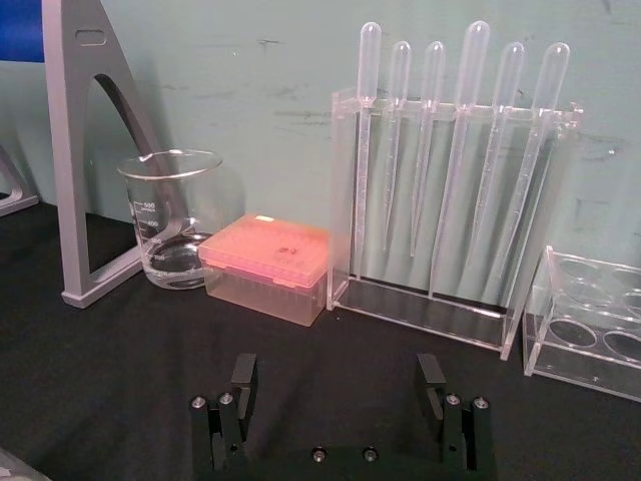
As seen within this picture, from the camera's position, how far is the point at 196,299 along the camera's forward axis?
37.6 cm

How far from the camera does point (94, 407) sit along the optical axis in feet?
0.874

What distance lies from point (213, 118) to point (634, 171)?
0.368 meters

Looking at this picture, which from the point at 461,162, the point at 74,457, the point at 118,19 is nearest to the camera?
the point at 74,457

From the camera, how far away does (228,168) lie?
428mm

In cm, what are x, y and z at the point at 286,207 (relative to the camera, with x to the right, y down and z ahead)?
(-3.3, -3.5, 41.9)

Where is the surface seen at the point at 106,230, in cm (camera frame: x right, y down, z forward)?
(-27.2, -1.3, 50.5)

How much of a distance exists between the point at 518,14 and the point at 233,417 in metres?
0.306

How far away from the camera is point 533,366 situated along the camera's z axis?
0.290 m

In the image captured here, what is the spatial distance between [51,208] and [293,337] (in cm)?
45.4

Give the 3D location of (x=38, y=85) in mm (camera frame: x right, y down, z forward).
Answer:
(-352, -195, 492)

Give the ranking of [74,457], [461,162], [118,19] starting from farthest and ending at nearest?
[118,19] → [461,162] → [74,457]

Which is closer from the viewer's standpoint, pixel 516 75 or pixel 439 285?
pixel 516 75

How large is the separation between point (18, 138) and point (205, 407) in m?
0.600

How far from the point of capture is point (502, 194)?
12.55 inches

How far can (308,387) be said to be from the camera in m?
0.283

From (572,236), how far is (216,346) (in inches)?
11.94

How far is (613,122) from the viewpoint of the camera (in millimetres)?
276

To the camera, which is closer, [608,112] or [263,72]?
[608,112]

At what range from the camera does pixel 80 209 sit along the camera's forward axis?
342 mm

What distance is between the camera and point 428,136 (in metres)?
0.321

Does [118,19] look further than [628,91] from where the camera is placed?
Yes

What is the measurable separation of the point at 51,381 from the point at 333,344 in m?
0.211
